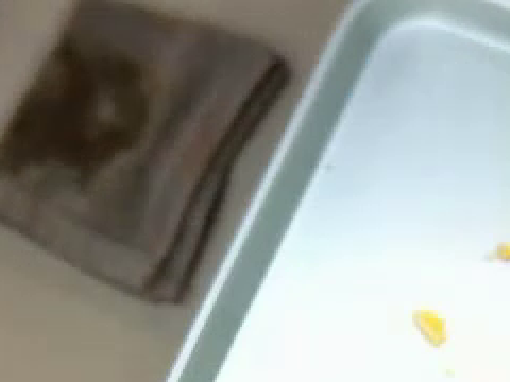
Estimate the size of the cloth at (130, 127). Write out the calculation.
True span ≈ 16.0 cm
Edge pixels: (68, 260), (181, 20)
Span in the image = √((181 − 68)² + (260 − 20)²) = 265 px
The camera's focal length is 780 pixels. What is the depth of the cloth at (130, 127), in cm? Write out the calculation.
Distance from the camera = focal length × true span ÷ span in the image = 780 × 16.0 ÷ 265 = 47.1 cm
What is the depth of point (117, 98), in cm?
46.1
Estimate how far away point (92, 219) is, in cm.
44.4
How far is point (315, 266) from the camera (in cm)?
41.3
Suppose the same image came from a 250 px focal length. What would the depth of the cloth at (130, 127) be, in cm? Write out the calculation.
Distance from the camera = focal length × true span ÷ span in the image = 250 × 16.0 ÷ 265 = 15.1 cm
